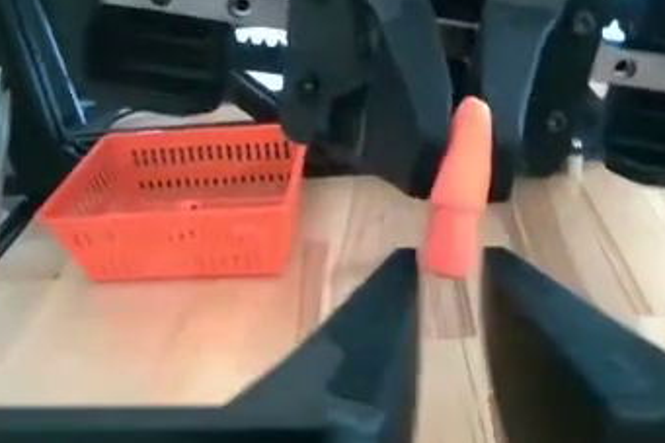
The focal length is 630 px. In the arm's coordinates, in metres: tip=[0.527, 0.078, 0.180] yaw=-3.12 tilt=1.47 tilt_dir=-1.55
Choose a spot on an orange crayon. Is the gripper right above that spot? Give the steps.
Orange crayon: at (457, 194)
Going straight down, the gripper lands at: (458, 272)
Error right in the picture: about 0.001 m
Error up in the picture: about 0.010 m
Picture right, in the arm's axes = (cos(yaw), sin(yaw)) = (cos(-3.12), sin(-3.12)) = (-1.000, -0.022)
Picture up, in the arm's axes = (-sin(yaw), cos(yaw)) = (0.022, -1.000)
Move = error right * picture right + error up * picture up = 0.001 * (-1.000, -0.022) + 0.010 * (0.022, -1.000) = (-0.001, -0.010) m
Goal = tip + move = (0.527, 0.078) + (-0.001, -0.010) = (0.526, 0.068) m
Length of the move = sqrt((-0.001)^2 + (-0.010)^2) = 0.010 m
Lined up (within 0.02 m)? 0.010 < 0.02, so yes
